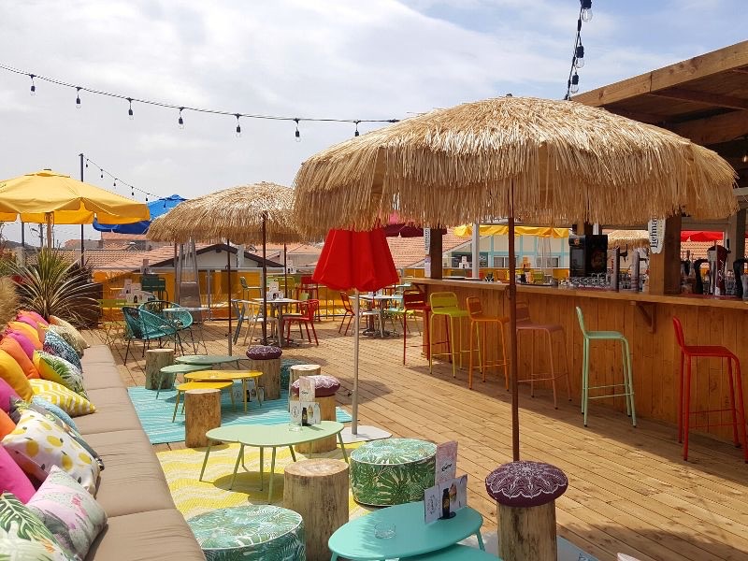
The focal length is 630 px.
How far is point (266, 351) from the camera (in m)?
6.336
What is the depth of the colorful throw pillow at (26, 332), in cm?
455.5
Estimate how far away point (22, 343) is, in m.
4.027
